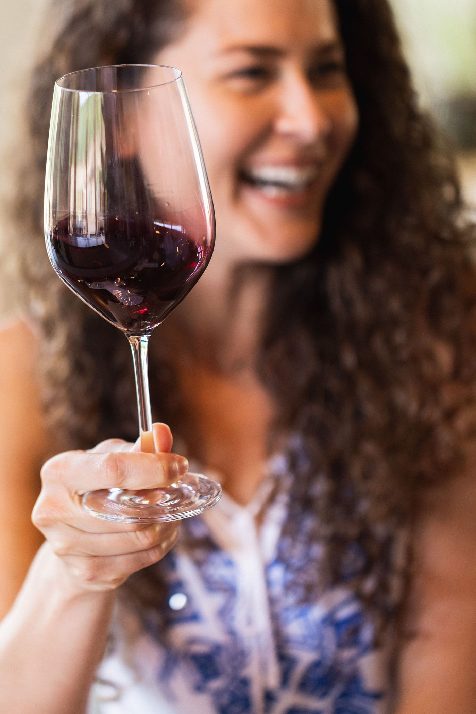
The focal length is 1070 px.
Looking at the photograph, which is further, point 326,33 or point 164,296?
point 326,33

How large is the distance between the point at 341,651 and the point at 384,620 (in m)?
0.07

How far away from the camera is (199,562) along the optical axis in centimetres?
131

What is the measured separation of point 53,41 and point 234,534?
0.66 metres

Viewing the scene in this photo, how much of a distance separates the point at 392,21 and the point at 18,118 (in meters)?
0.54

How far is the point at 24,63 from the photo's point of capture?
57.0 inches

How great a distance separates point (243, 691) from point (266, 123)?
672 millimetres

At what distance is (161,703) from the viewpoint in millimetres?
1342

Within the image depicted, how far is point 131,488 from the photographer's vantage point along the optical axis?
0.68 meters

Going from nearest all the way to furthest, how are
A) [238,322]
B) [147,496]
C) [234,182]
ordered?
[147,496] → [234,182] → [238,322]

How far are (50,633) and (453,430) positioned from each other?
60 cm

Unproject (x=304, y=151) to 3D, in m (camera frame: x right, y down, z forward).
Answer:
(0.07, -0.23, 1.18)

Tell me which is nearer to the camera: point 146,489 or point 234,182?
point 146,489

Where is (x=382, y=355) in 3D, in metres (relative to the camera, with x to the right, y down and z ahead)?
(0.19, 0.00, 1.39)

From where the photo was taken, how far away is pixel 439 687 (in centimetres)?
127

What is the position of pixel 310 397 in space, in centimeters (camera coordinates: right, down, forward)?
(9, 5, 140)

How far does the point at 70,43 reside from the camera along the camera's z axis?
130 cm

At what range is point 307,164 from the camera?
1.20 metres

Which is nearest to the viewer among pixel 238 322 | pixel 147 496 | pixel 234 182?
pixel 147 496

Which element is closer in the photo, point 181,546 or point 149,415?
point 149,415

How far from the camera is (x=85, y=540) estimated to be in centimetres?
72

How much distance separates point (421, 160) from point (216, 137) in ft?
1.38

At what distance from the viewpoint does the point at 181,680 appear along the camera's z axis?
132 cm
